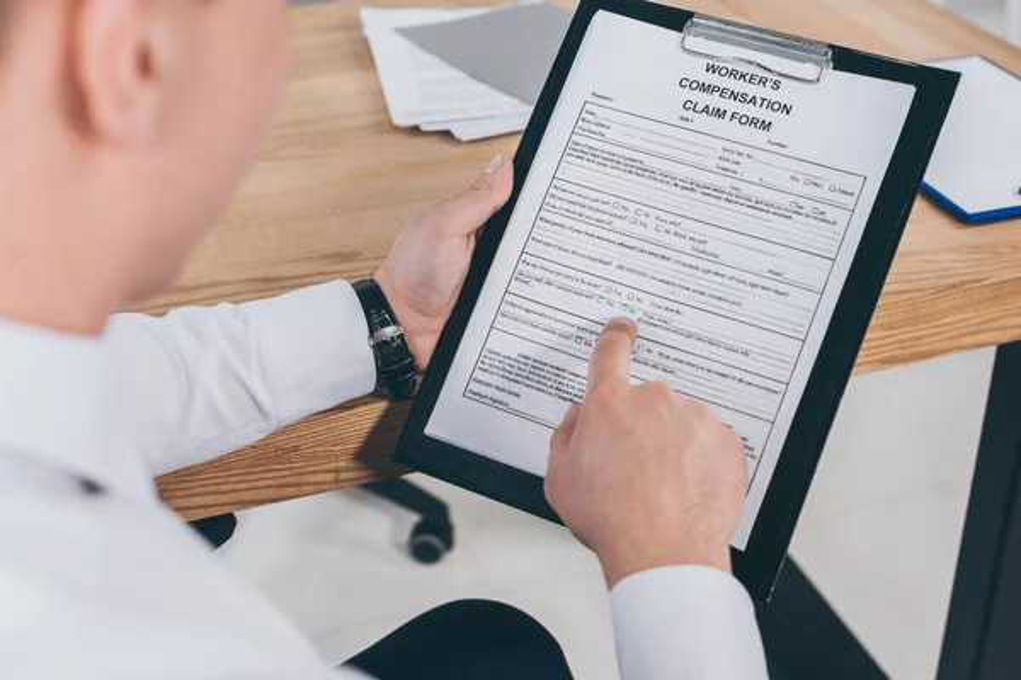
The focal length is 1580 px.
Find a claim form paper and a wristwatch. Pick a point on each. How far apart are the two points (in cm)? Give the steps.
Claim form paper: at (671, 242), depth ≈ 94.9 cm
Wristwatch: at (387, 342), depth ≈ 100.9 cm
Difference in the image plane ≈ 18.6 cm
Depth difference = 100.9 - 94.9 = 6.0 cm
Distance = sqrt(difference in the image plane^2 + depth difference^2) = sqrt(18.6^2 + 6.0^2) = 19.5 cm
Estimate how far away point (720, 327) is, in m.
0.933
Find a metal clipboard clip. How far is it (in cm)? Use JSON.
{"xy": [758, 48], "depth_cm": 96.5}
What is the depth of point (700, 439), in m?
0.903
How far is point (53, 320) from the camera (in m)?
0.749
